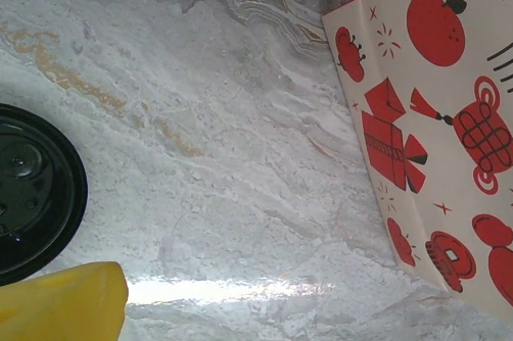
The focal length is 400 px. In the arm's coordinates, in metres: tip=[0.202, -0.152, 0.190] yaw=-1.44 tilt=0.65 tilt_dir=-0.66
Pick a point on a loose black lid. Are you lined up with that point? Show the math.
Loose black lid: pixel (21, 192)
Spot straight below the gripper: (188, 186)
Error right in the picture ≈ -0.085 m
Error up in the picture ≈ 0.004 m
Picture right, in the arm's axes = (cos(yaw), sin(yaw)) = (cos(-1.44), sin(-1.44)) = (0.130, -0.991)
Picture up, in the arm's axes = (-sin(yaw), cos(yaw)) = (0.991, 0.130)
Move = error right · picture right + error up · picture up = -0.085 · (0.130, -0.991) + 0.004 · (0.991, 0.130) = (-0.007, 0.085) m
Target = tip + move = (0.202, -0.152) + (-0.007, 0.085) = (0.195, -0.067) m
Length of the move = √((-0.007)² + 0.085²) = 0.085 m
Lined up (within 0.02 m)? 0.085 ≥ 0.02, so no
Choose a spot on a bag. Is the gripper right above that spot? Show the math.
Bag: pixel (476, 122)
Spot straight below the gripper: (188, 186)
Error right in the picture ≈ 0.117 m
Error up in the picture ≈ 0.039 m
Picture right, in the arm's axes = (cos(yaw), sin(yaw)) = (cos(-1.44), sin(-1.44)) = (0.130, -0.991)
Picture up, in the arm's axes = (-sin(yaw), cos(yaw)) = (0.991, 0.130)
Move = error right · picture right + error up · picture up = 0.117 · (0.130, -0.991) + 0.039 · (0.991, 0.130) = (0.054, -0.111) m
Target = tip + move = (0.202, -0.152) + (0.054, -0.111) = (0.256, -0.263) m
Length of the move = √(0.054² + (-0.111)²) = 0.123 m
Lined up (within 0.02 m)? 0.123 ≥ 0.02, so no
